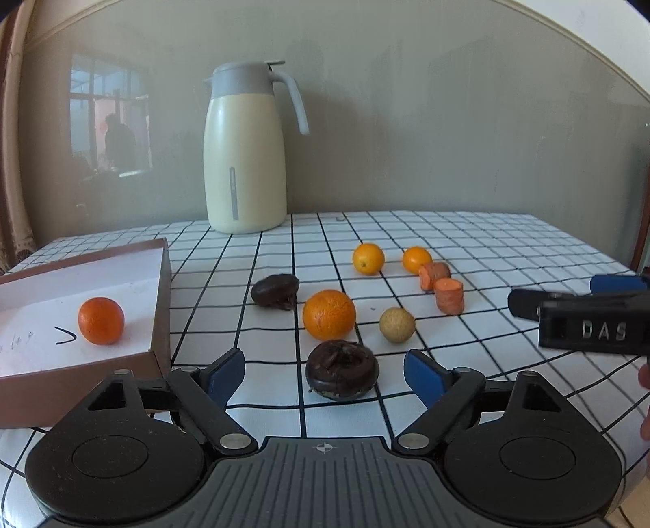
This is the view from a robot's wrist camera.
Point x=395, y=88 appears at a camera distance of 0.491 meters.
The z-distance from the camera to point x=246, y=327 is 0.240 meters.
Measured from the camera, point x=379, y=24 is 0.428 meters away.
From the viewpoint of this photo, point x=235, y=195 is 0.418 meters away.
